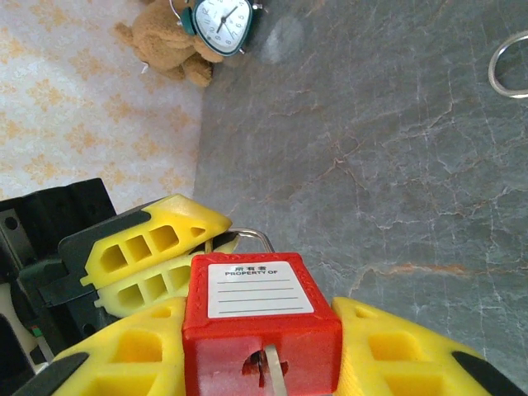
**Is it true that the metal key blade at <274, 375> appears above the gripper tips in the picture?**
no

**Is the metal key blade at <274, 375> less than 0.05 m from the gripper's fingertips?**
yes

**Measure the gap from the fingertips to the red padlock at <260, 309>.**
17 mm

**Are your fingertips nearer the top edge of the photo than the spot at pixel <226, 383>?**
yes

